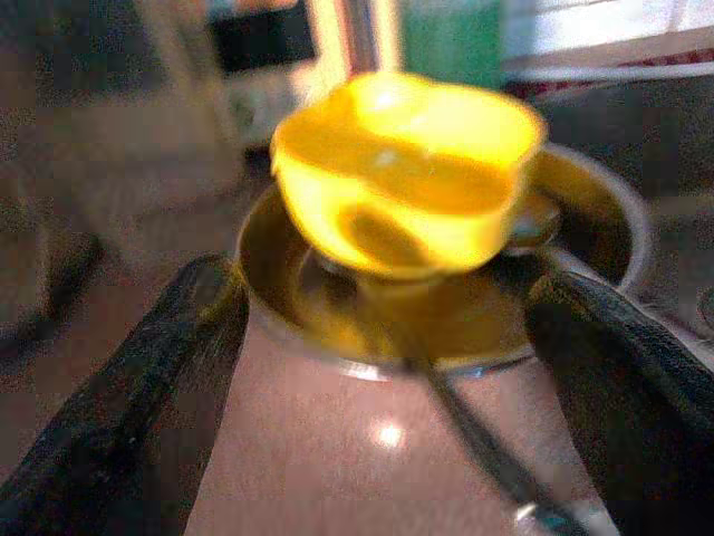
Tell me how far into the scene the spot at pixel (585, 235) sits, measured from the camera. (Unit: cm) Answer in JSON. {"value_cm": 19.2}
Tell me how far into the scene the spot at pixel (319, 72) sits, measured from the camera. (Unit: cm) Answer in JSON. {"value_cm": 25.3}
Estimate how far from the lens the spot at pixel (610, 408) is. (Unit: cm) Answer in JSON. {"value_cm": 7.2}
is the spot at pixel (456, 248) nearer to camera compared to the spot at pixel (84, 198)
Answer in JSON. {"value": true}
